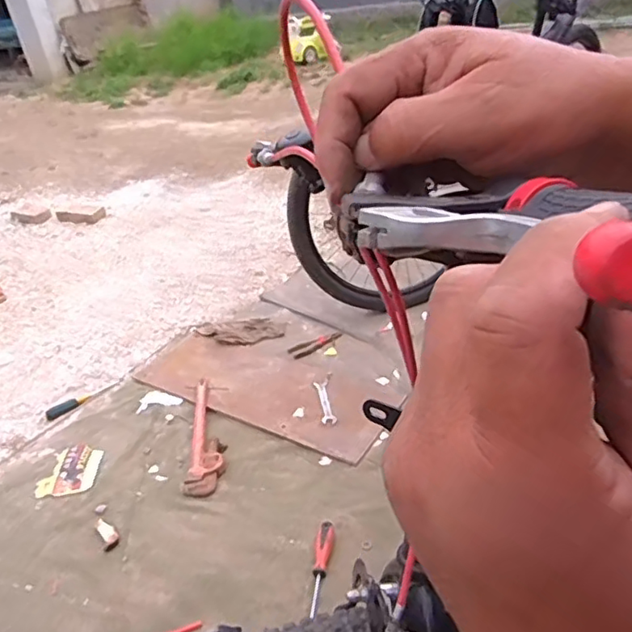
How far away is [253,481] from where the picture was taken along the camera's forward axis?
50.39 inches

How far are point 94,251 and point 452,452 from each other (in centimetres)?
265.1

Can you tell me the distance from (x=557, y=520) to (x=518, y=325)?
1.61 inches

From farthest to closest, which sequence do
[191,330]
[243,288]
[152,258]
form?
[152,258], [243,288], [191,330]

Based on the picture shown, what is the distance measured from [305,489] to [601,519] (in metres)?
1.180

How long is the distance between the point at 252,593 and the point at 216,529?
0.169 metres

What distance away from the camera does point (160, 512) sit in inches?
48.38

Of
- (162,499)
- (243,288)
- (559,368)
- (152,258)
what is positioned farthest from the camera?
(152,258)

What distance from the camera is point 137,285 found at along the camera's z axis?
2225 mm

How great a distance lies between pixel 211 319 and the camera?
193.7 centimetres

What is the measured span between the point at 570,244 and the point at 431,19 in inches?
65.96

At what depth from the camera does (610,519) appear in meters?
0.117

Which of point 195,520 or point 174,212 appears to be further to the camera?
point 174,212

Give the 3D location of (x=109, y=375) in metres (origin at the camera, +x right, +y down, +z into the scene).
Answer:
(-0.613, 0.176, 1.719)

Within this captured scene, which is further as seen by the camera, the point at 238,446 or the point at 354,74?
the point at 238,446

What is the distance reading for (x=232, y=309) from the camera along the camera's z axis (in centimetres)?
197.6

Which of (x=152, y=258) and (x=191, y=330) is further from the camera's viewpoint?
(x=152, y=258)

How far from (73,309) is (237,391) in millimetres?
901

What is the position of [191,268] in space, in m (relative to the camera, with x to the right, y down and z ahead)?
(-0.492, -0.187, 2.295)

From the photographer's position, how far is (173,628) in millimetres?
1018

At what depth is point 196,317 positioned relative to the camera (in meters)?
1.952

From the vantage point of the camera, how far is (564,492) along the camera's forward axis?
118 millimetres

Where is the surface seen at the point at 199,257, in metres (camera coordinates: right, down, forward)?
(-0.479, -0.241, 2.375)
